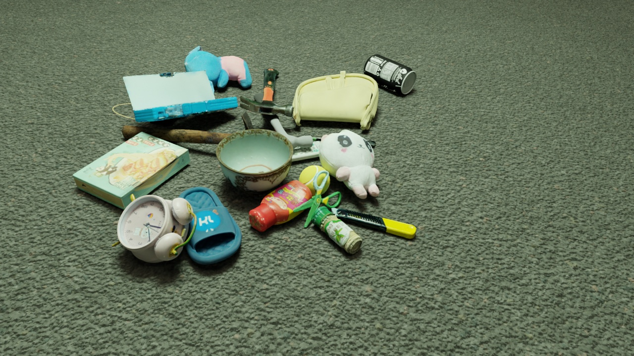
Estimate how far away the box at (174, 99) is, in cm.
111.1
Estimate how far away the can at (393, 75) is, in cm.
135.0
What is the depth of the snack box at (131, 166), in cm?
97.8
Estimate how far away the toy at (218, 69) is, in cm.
130.7
